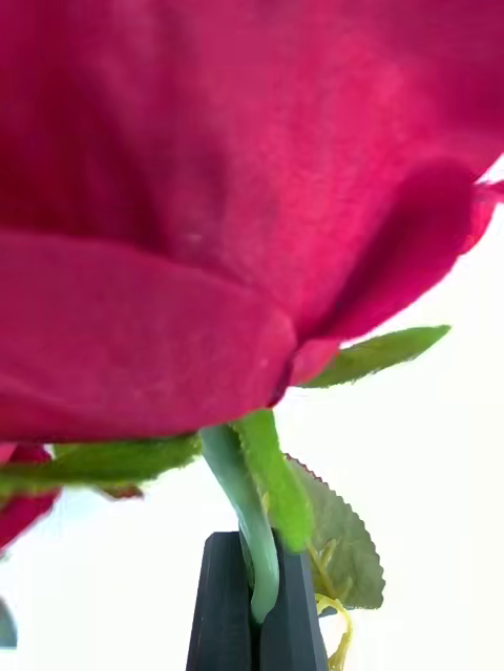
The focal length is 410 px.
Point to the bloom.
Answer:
(211,211)

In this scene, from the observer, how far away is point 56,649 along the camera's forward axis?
8.08 inches
